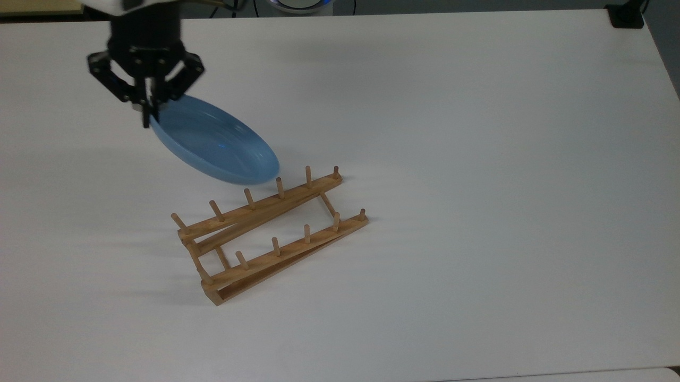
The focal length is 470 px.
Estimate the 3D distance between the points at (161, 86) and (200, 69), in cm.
5.0
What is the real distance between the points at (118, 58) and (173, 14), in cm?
8.5
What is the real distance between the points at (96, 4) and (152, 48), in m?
0.090
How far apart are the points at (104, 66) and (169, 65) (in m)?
0.069
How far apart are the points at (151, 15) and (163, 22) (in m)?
0.014
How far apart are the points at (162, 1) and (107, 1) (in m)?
0.080
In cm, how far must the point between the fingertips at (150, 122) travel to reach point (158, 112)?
2.8
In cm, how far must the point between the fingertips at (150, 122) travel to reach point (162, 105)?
3.6
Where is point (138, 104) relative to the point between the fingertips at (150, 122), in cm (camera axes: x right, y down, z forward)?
0.1, -1.7, -3.9
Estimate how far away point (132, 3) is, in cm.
44.1
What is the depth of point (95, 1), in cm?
41.9
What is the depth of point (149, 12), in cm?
47.9
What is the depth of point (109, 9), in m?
0.421
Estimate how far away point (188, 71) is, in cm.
57.2
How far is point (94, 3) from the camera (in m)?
0.421
